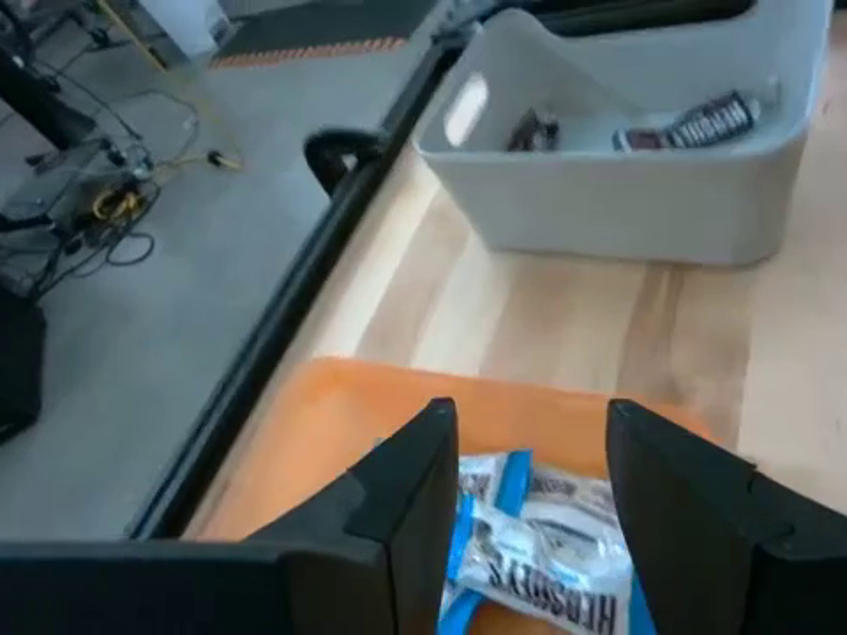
The sideways direction that takes the gripper away from the orange tray at x=336, y=424 is right.
The blue-and-white candy at x=533, y=563 is placed, relative to the orange tray at x=336, y=424, to the right in this shot.
Toward the orange tray at x=336, y=424, the blue-and-white candy at x=533, y=563 must move in the image in this vertical direction: up.
